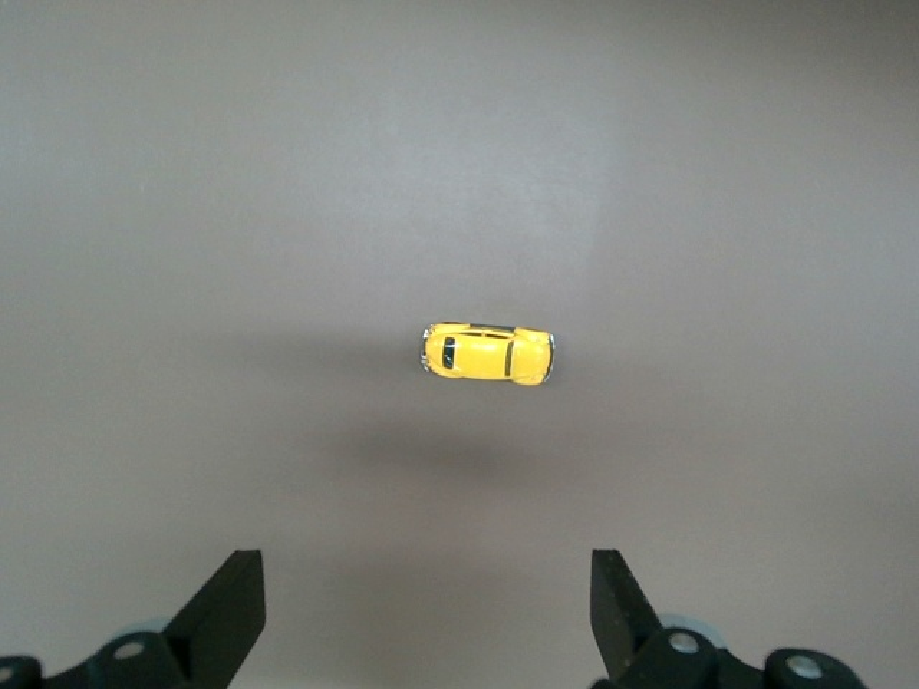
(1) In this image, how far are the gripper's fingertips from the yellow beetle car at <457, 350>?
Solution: 0.284 metres
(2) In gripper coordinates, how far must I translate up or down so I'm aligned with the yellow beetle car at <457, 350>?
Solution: up by 0.038 metres
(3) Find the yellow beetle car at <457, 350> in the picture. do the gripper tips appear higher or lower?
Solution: lower
